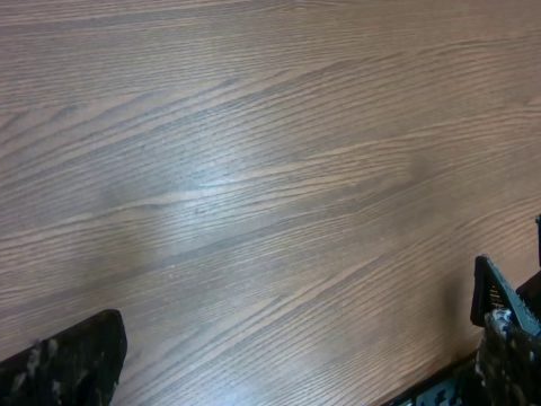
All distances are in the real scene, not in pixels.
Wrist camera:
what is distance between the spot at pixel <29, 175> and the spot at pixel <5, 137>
Around 0.045 m.
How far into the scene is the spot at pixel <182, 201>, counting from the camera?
It's about 0.450 m away.
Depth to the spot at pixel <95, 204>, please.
It's 0.426 m away.
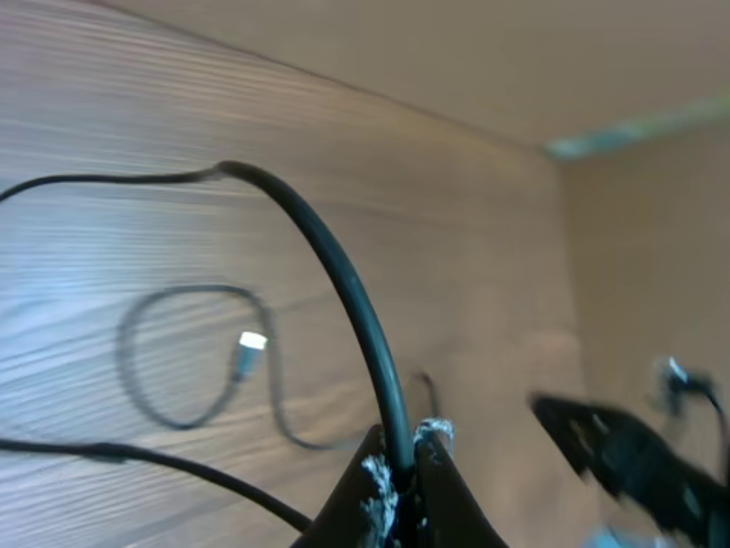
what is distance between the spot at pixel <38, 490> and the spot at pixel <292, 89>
Around 0.455 m.
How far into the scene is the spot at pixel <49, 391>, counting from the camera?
It's about 0.392 m away.
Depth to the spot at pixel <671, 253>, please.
It's 0.902 m away.
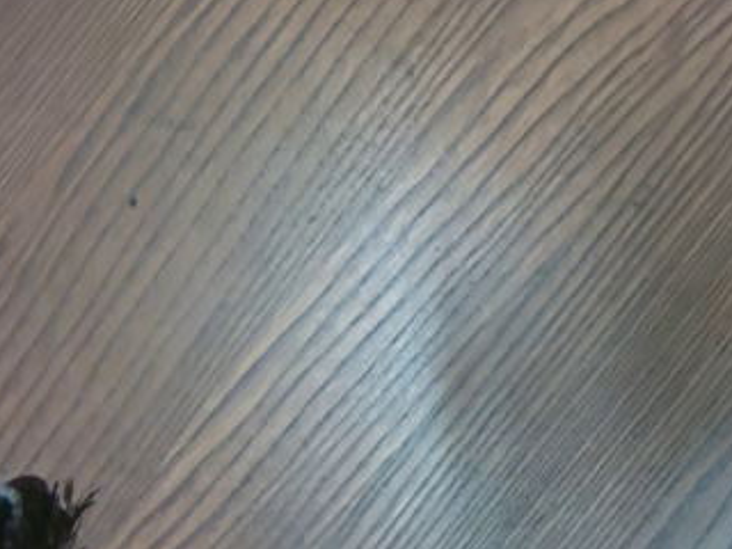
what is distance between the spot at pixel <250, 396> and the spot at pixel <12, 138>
Around 0.158 m.
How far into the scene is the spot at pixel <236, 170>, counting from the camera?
It's about 0.324 m away.
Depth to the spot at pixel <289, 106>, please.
It's 0.320 m away.
